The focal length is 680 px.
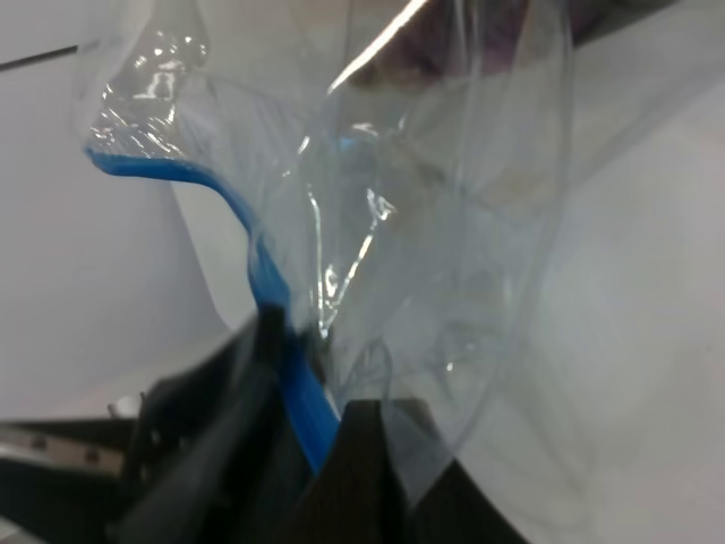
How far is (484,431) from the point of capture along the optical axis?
0.30 metres

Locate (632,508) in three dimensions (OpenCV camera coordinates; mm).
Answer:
(95, 81, 241)

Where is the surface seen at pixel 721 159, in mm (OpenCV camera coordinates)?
(86, -28, 164)

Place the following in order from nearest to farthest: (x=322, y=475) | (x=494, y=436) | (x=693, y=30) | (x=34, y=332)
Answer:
(x=322, y=475) → (x=693, y=30) → (x=494, y=436) → (x=34, y=332)

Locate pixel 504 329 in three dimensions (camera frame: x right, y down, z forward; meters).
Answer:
(0.055, 0.020, 0.260)

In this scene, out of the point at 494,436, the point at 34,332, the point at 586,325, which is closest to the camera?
the point at 586,325

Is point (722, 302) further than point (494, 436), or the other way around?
point (494, 436)

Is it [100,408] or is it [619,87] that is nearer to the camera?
[619,87]

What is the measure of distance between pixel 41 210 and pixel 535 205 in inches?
26.07

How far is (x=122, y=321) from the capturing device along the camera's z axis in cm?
91.5

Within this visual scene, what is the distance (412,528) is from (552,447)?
7.67 inches

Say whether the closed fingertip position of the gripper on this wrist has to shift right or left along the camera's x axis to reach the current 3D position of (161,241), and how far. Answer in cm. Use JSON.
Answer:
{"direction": "left", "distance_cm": 25.5}

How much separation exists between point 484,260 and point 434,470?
173mm

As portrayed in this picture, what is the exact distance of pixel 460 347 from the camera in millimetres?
281

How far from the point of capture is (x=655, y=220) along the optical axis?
185mm

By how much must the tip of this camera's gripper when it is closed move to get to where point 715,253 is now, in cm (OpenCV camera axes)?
(8.5, -3.6, 5.5)

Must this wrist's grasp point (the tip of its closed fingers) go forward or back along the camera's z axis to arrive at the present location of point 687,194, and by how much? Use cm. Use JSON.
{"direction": "forward", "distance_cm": 5.5}

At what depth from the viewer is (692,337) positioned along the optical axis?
0.624 ft

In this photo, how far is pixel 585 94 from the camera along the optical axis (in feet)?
0.64

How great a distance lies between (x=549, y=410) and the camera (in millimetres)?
253

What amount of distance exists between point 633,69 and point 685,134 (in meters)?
0.02

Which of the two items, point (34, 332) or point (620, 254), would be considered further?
point (34, 332)

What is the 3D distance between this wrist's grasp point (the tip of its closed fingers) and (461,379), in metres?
0.17

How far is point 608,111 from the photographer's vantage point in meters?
0.19

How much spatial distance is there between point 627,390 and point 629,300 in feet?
0.11

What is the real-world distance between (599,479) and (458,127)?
0.14m

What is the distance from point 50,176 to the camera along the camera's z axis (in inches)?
28.69
